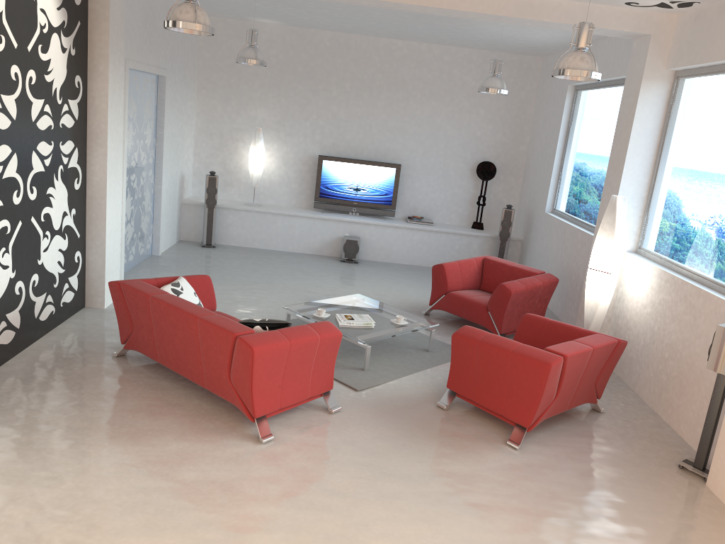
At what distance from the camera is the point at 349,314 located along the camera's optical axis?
245 inches

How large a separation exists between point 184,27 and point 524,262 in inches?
267

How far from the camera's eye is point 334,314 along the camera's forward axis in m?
6.29

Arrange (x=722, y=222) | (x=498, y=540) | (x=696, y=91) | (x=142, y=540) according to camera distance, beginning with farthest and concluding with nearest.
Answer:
(x=696, y=91)
(x=722, y=222)
(x=498, y=540)
(x=142, y=540)

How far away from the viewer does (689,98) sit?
5805 mm

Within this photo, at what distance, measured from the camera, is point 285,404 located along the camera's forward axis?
178 inches

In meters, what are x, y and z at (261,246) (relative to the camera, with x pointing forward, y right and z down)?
(10.17, -1.63, -0.42)

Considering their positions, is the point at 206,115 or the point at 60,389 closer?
the point at 60,389

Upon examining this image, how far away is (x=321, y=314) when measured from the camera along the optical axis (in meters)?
6.14

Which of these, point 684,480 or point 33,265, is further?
point 33,265

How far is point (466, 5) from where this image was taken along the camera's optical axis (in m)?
5.89

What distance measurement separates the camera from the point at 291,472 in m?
3.97

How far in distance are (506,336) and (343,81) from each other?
537 cm

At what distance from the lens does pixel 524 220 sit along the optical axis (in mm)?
10163

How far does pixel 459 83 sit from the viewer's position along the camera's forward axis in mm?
10193

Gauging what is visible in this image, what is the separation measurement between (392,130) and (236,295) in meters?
4.33

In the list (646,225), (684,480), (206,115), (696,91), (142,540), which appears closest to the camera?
(142,540)

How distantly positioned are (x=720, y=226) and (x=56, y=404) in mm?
5303

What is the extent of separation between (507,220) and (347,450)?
629cm

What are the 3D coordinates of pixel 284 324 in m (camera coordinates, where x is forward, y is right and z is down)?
(4.59, -0.57, 0.38)

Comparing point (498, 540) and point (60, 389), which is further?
point (60, 389)

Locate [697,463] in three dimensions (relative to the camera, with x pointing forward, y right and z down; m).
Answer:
(4.55, 2.43, 1.39)

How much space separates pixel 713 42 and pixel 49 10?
5.51 m
